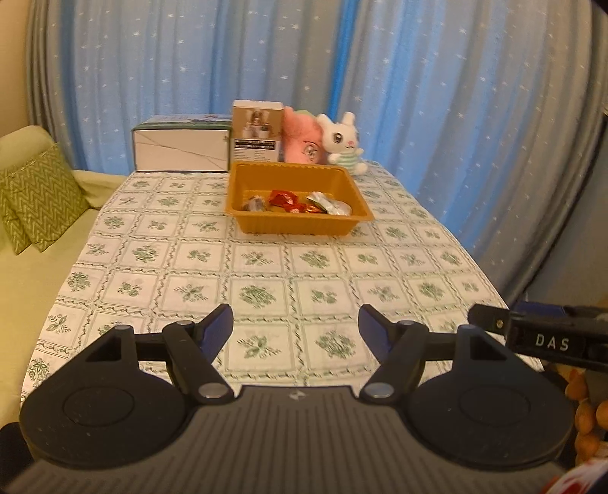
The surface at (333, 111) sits 901 mm from the camera.
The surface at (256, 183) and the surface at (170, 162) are 264 mm apart.
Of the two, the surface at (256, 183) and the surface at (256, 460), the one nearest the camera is the surface at (256, 460).
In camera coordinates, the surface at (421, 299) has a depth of 444 mm.
